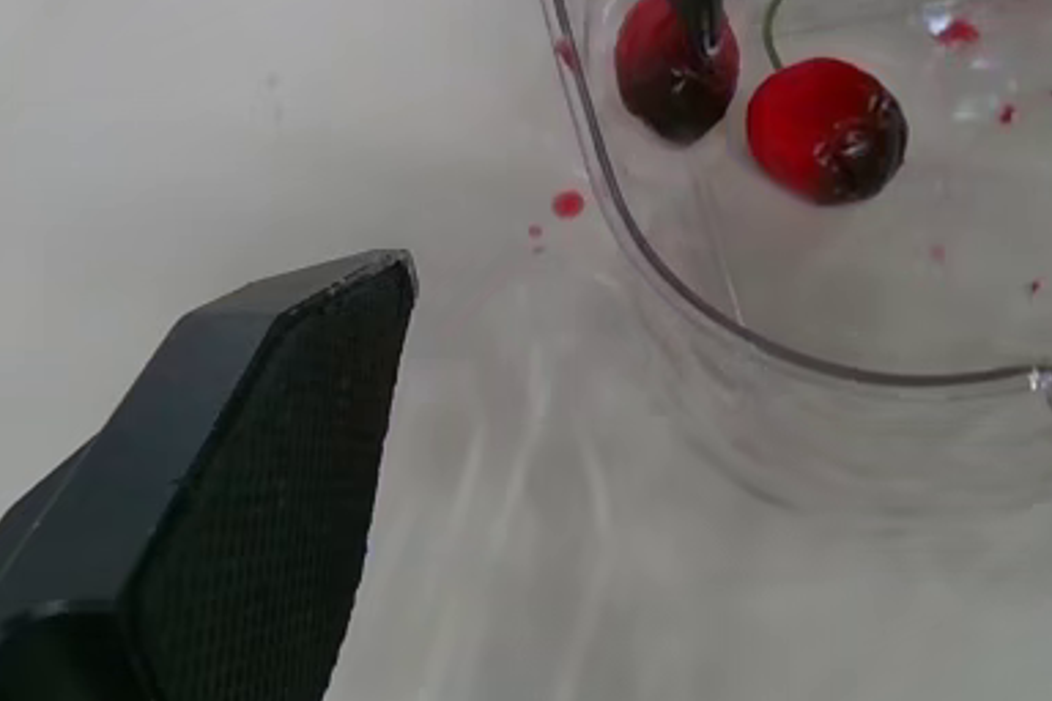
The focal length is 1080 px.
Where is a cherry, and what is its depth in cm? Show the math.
Pixel: (825, 124)
Edges: (754, 94), (899, 166)
Span in the image = sqrt((899 - 754)^2 + (166 - 94)^2) = 162 px
Actual span ≈ 3.4 cm
Distance from the camera = focal length * actual span / span in the image = 1080 * 3.4 / 162 = 22.7 cm
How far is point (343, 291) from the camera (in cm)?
8.5
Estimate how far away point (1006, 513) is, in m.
0.197
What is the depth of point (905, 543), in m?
0.195
